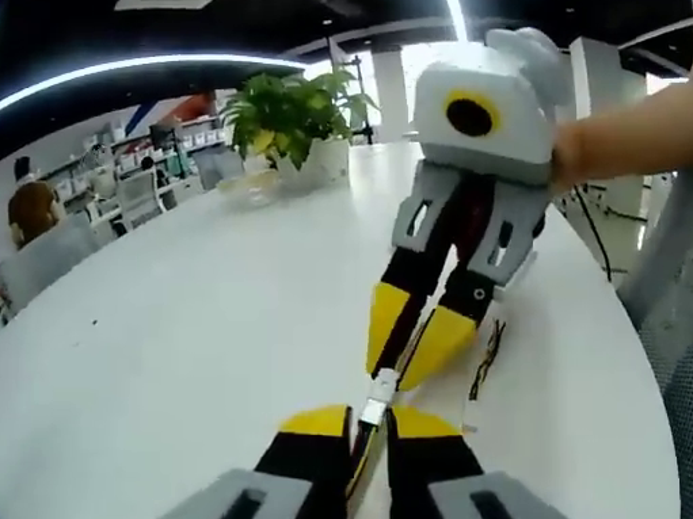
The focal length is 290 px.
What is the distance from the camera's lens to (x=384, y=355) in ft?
0.461

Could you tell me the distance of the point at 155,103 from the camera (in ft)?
13.140

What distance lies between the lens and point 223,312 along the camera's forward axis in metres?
0.261

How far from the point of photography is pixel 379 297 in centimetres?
15.0

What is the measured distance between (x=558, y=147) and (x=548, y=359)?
0.147 meters

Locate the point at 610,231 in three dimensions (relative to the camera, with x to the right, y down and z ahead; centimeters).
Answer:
(242.6, -31.0, 179.7)

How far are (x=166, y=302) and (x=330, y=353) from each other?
234 mm

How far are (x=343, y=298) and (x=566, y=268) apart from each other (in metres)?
0.231

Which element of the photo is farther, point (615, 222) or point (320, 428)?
point (615, 222)

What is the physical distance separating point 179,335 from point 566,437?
0.311 metres

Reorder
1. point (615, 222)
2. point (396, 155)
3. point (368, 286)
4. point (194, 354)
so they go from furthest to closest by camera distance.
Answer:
1. point (615, 222)
2. point (396, 155)
3. point (368, 286)
4. point (194, 354)

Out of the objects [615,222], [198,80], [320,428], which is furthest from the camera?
[198,80]

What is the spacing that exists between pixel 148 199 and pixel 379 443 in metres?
2.980

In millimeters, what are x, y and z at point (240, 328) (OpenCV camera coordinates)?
(-93, 59, 234)

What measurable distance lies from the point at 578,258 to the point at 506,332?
0.171 metres

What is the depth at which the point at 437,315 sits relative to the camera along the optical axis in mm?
132

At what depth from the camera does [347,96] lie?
2.098ft

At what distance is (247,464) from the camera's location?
0.393ft

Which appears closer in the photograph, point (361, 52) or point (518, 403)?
point (518, 403)

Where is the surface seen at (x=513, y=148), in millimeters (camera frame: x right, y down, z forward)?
(81, -56, 116)

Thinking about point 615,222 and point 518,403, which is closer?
point 518,403

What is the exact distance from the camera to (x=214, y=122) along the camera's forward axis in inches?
191.93

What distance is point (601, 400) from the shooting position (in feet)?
0.340
